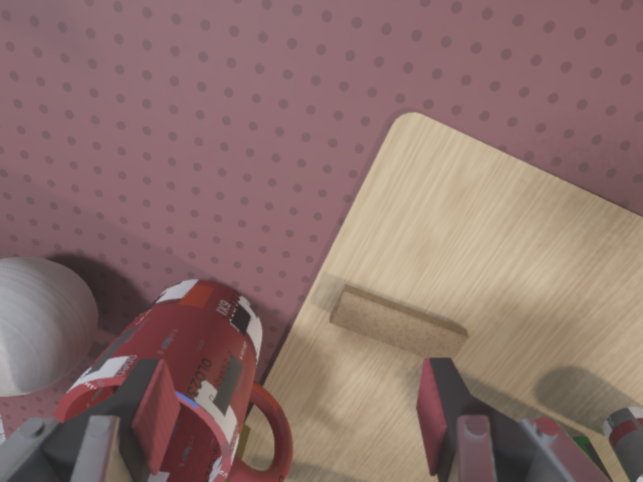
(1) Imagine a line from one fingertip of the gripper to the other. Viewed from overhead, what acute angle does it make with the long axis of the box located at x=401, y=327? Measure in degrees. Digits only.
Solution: 22
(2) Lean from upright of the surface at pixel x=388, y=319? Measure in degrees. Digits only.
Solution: 90
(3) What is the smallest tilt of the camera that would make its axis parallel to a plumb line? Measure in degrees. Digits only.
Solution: 26
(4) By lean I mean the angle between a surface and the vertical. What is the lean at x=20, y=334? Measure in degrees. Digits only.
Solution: 40
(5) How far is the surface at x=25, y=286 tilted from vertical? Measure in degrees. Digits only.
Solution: 13
